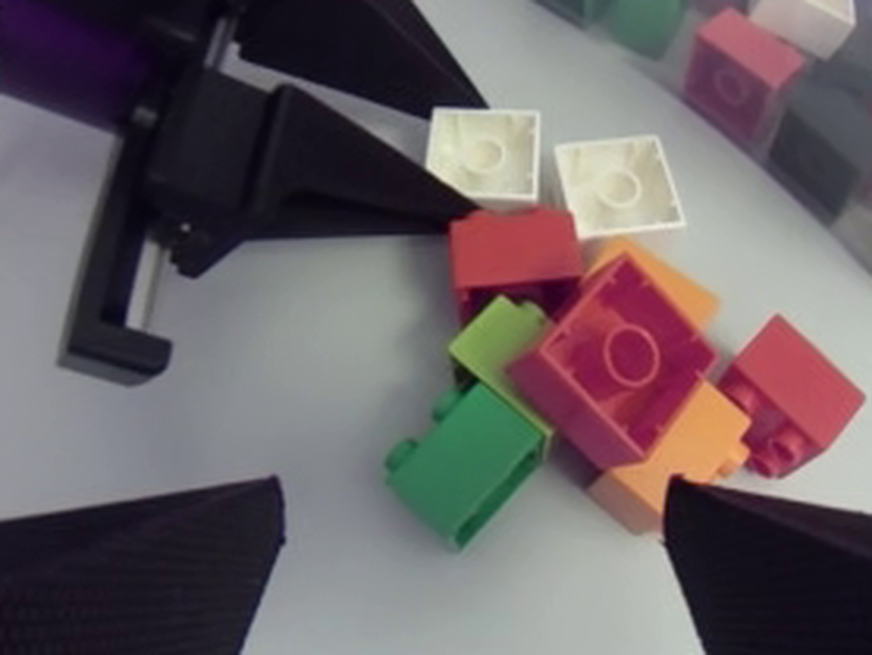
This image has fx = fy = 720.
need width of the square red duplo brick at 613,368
~3.2 cm
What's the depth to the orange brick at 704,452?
~15.2 cm
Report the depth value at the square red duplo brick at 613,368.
~14.8 cm
